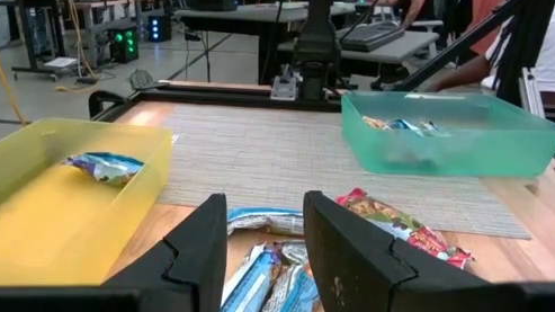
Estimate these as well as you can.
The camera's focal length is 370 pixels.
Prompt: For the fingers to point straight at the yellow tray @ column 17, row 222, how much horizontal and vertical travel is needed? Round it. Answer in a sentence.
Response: Shift 24 cm left and 16 cm down.

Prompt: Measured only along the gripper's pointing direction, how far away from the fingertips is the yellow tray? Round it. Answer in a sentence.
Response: That'd be 24 cm.

